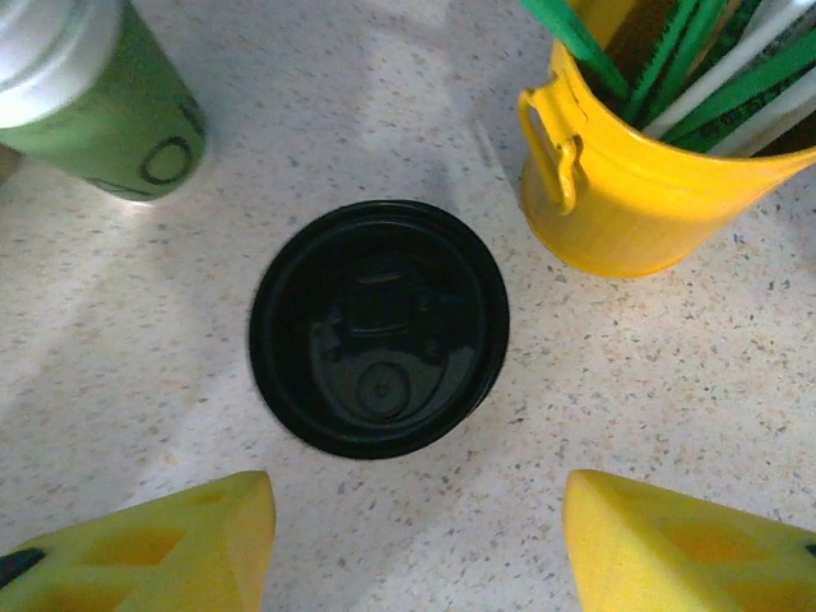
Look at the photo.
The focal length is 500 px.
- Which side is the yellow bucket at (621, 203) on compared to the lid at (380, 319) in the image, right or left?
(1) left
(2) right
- 2
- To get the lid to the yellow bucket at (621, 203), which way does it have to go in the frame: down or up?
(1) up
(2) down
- 1
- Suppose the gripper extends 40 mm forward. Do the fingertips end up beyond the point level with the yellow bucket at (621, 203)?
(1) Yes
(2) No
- 2
